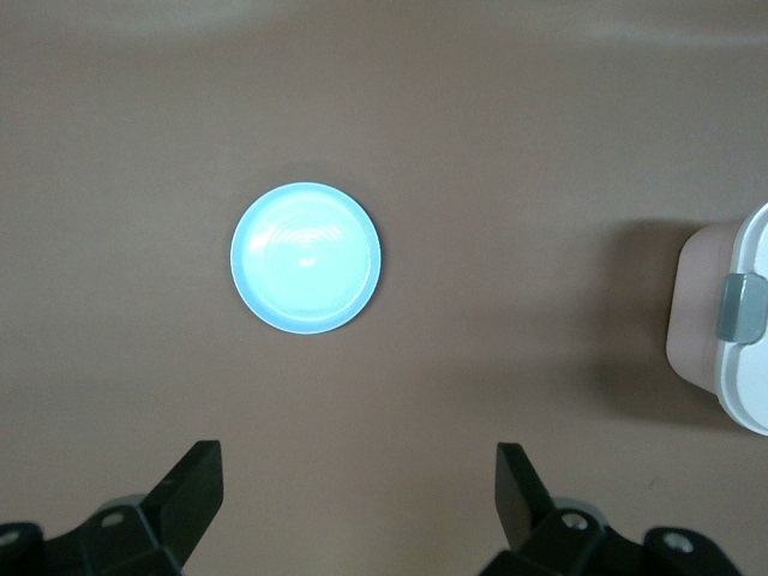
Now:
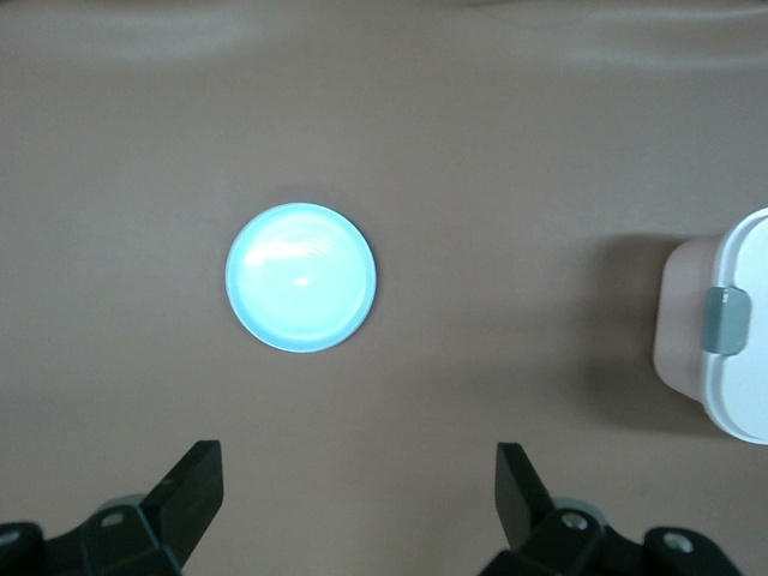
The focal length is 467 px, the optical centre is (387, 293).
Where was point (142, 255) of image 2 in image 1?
[147, 232]
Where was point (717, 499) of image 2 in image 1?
[729, 495]
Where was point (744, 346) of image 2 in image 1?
[762, 334]
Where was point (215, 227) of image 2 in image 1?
[220, 205]
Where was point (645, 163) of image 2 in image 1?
[663, 146]
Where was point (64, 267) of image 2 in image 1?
[70, 243]
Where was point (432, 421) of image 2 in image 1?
[436, 407]
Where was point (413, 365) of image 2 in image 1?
[418, 349]
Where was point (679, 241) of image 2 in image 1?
[697, 227]
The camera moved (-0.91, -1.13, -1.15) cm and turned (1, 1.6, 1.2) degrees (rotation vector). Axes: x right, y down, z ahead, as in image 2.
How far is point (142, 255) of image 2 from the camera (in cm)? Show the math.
In image 1: (147, 232)
Lens distortion: small
With the camera's turn undone = (147, 232) rotated by (-1, -1.6, -1.2) degrees = (130, 245)
Parallax in x = 130 - 142 = -12 px
Pixels from centre = 130 - 387 = -257 px
Depth = (focal length * move right - pixels from centre * move ahead) / parallax = (467 * (-0.91) - (-257) * (-1.15)) / (-12) = (-424.97 - 295.55) / (-12) = -720.52 / (-12) = 60.0 cm
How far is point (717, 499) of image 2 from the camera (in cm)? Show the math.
In image 1: (729, 495)
Lens distortion: small
With the camera's turn undone = (729, 495) rotated by (-1, -1.6, -1.2) degrees = (716, 494)
Parallax in y = 494 - 499 = -5 px, too small to triangulate
Estimated depth: about 61.8 cm
